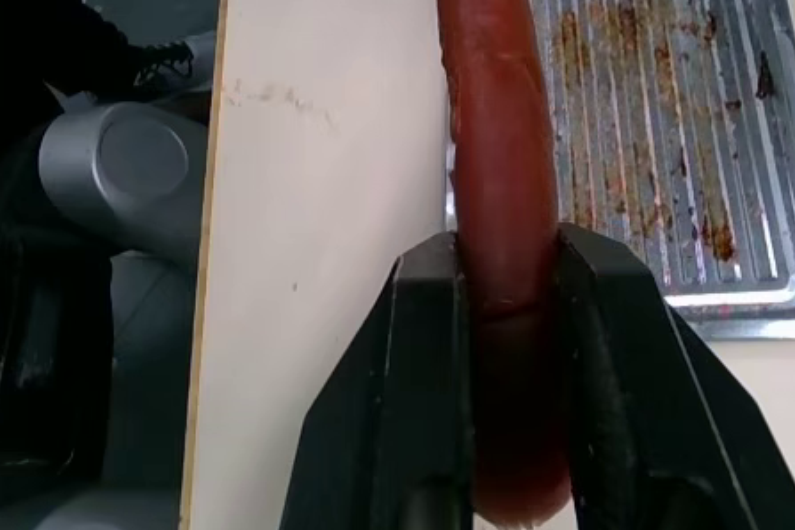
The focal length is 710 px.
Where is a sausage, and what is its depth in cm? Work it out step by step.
Pixel: (497, 93)
Endpoints: (459, 224), (556, 217)
Size in the image = sqrt((556 - 459)^2 + (224 - 217)^2) = 97 px
Physical size ≈ 1.2 cm
Distance = focal length * physical size / size in the image = 710 * 1.2 / 97 = 8.8 cm
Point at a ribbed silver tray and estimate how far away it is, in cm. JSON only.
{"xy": [687, 143], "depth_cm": 26.5}
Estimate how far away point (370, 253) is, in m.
0.264
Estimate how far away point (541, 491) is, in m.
0.089
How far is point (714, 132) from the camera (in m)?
0.265
